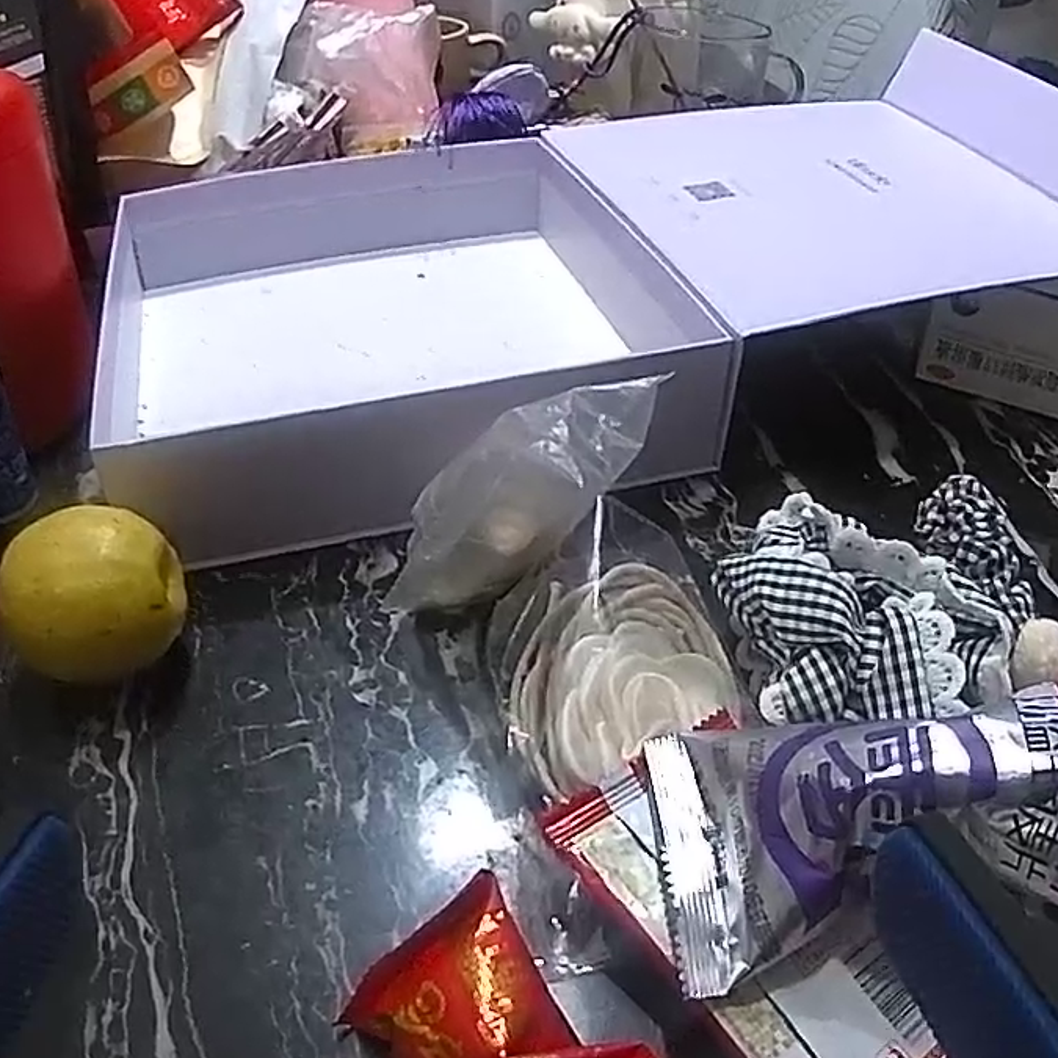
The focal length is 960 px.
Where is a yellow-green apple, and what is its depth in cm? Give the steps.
Position in the image: (90, 593)
Edge pixels: (92, 503), (92, 687)
Apparent size = 687 - 503 = 184 px
Physical size ≈ 5.4 cm
Distance from the camera = focal length × physical size / apparent size = 960 × 5.4 / 184 = 28.2 cm
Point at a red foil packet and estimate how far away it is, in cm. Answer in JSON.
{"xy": [489, 1044], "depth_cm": 17.5}
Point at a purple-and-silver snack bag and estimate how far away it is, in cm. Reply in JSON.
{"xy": [850, 809], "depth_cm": 18.2}
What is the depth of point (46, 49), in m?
0.397
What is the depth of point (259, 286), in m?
0.471
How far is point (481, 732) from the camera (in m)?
0.276
